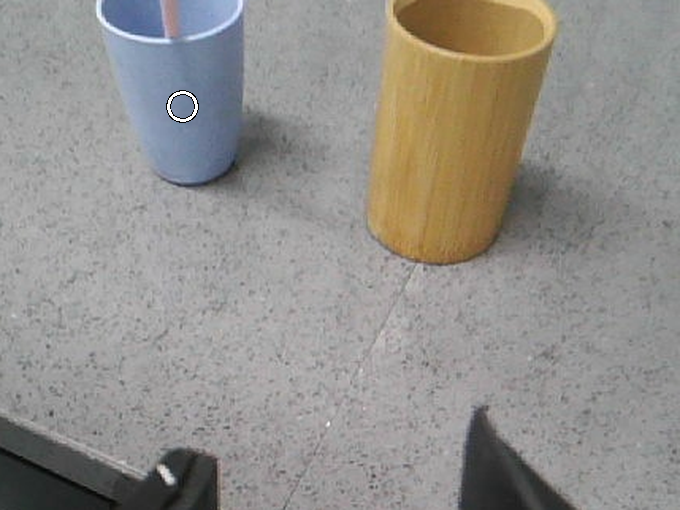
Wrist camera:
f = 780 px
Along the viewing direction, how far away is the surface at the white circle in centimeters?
approximately 42.9cm
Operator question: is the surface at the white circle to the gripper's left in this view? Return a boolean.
true
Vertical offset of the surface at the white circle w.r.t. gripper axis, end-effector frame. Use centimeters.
up: 1.2cm
